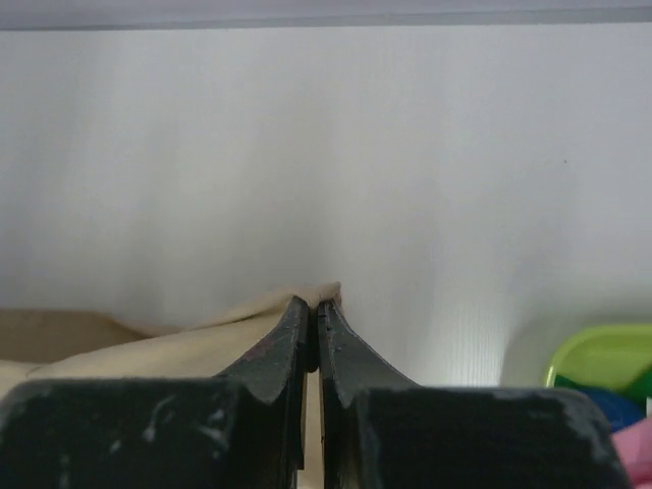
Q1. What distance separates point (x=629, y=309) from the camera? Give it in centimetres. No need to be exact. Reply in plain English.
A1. Measured from the camera, point (x=629, y=309) is 42 cm away.

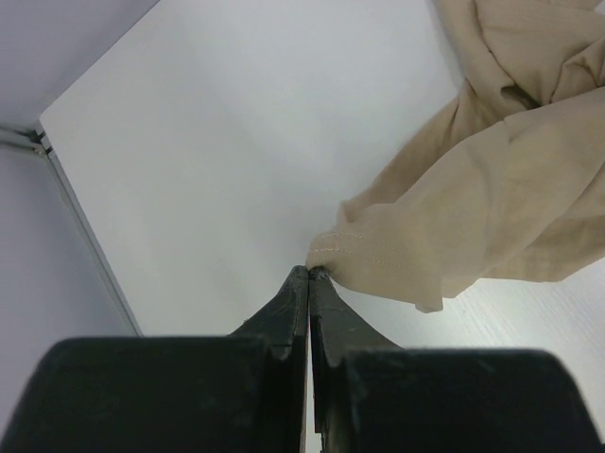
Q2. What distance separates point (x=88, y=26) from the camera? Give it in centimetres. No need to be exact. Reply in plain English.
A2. Measured from the camera, point (x=88, y=26) is 50 cm away.

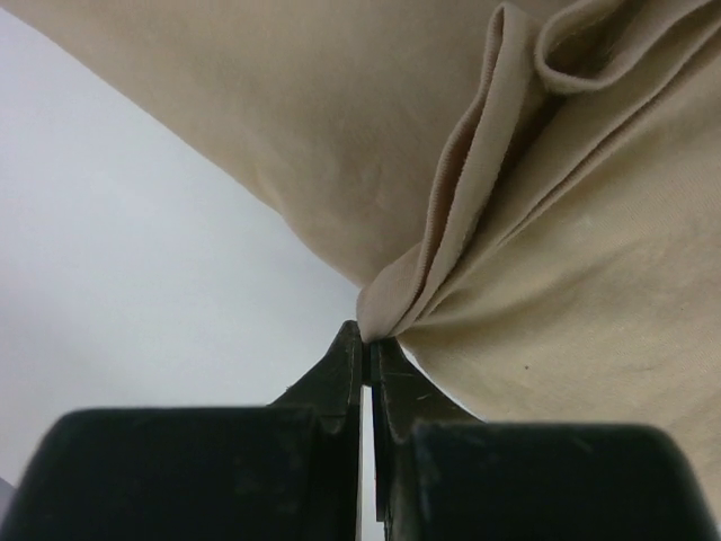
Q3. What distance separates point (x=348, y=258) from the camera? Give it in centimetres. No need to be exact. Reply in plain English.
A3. Measured from the camera, point (x=348, y=258) is 17 cm away.

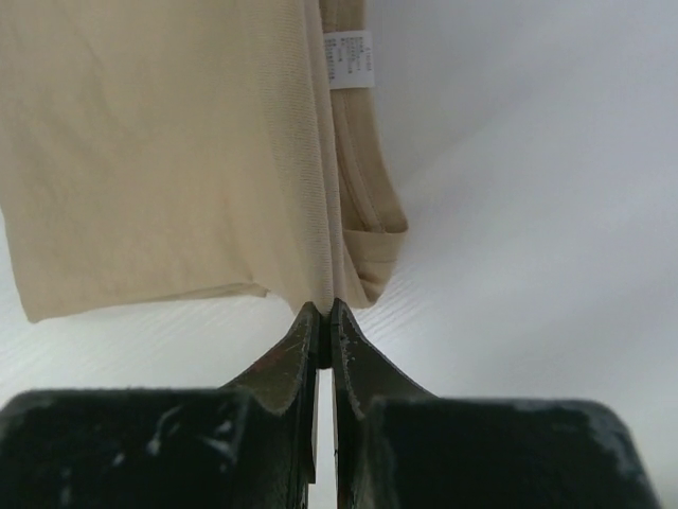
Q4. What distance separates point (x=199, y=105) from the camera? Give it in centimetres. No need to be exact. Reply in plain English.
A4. Measured from the camera, point (x=199, y=105) is 23 cm away.

